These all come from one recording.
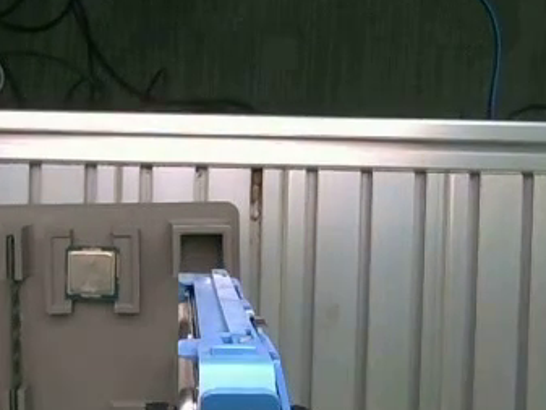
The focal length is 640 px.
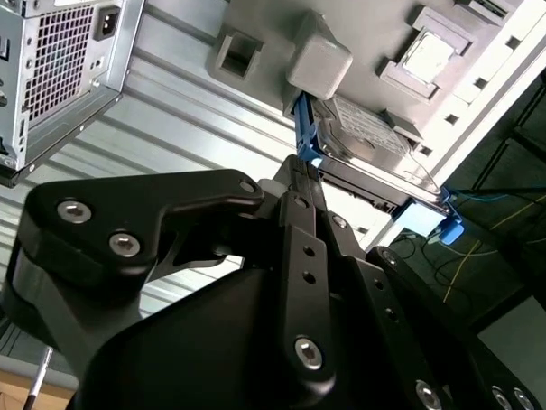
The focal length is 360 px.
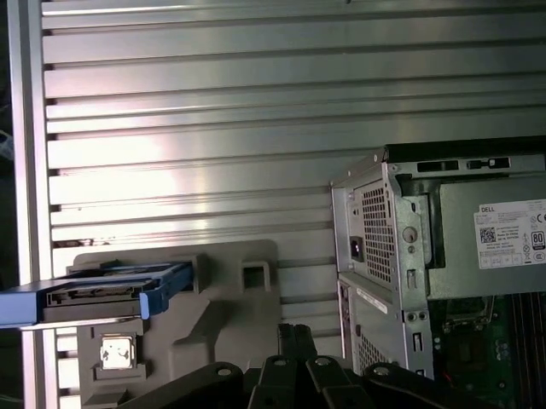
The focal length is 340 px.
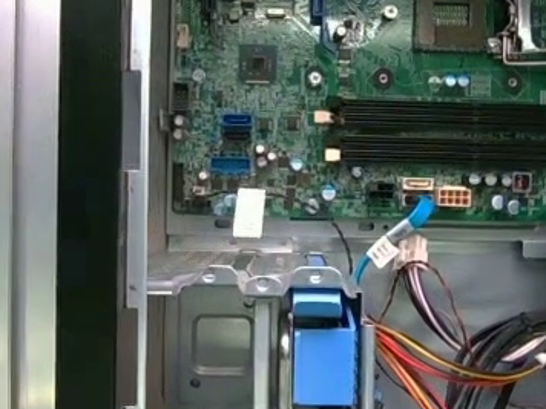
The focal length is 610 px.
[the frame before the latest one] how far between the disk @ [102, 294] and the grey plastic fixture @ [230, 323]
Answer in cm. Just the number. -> 17.3
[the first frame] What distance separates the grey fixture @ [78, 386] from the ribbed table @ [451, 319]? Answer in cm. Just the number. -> 27.5
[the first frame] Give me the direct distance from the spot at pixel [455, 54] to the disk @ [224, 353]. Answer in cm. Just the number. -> 130.9
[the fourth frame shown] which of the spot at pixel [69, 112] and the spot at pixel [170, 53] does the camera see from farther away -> spot at pixel [170, 53]
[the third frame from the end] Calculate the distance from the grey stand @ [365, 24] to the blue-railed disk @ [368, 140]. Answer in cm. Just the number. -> 11.9
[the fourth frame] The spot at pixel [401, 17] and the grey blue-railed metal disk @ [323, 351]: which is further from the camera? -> spot at pixel [401, 17]
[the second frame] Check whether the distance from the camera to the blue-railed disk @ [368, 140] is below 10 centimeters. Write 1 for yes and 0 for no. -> 0
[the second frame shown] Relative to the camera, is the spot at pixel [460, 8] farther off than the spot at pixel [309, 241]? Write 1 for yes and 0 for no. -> 1
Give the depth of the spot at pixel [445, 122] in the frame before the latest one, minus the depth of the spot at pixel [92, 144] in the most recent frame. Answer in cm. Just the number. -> 19.8
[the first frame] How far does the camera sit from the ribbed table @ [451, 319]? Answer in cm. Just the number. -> 49.2
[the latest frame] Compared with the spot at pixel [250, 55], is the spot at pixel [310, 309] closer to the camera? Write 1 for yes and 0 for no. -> 1
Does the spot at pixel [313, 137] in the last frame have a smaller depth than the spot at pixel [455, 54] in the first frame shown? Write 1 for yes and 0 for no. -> 1
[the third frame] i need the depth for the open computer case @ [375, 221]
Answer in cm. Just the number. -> 28.0
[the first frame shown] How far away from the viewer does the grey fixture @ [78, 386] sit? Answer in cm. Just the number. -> 44.5
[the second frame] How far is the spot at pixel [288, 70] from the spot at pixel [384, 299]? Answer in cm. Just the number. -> 15.0
